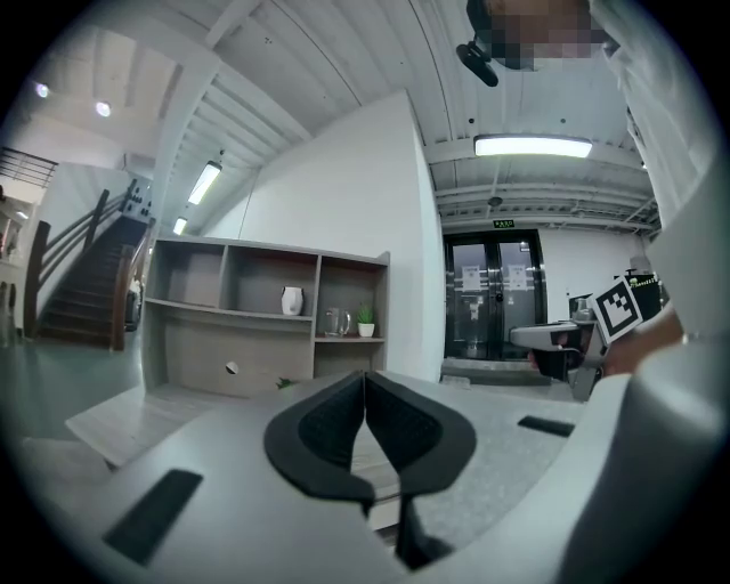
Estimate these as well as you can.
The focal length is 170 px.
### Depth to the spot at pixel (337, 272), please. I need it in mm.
Somewhere near 696 mm.

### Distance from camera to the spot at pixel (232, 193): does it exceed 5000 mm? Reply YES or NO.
NO

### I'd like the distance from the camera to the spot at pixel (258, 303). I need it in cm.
Somewhere near 59.0 cm.

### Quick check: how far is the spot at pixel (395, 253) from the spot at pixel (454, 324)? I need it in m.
Around 2.818 m.

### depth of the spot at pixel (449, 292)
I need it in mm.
Its depth is about 3082 mm.

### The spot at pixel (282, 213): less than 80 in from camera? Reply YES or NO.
YES

